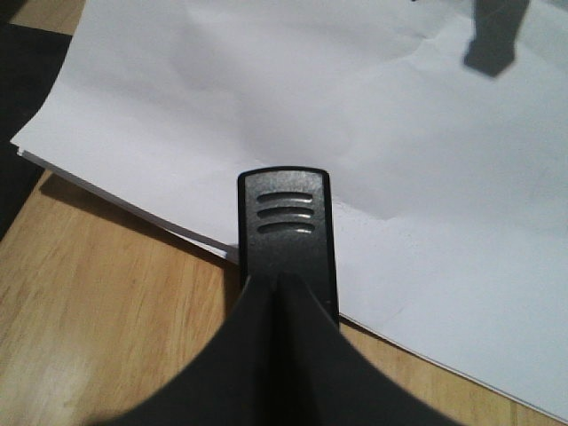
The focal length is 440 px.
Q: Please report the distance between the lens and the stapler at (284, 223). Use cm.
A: Looks like 15.0 cm.
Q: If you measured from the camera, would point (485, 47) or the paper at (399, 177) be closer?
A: Closer: the paper at (399, 177)
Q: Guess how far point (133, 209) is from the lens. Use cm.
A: 22.0 cm.
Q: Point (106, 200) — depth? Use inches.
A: 8.9 in, roughly.
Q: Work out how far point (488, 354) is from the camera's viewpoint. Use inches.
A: About 7.9 in.
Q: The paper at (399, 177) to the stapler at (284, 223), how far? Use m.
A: I'd say 0.121 m.
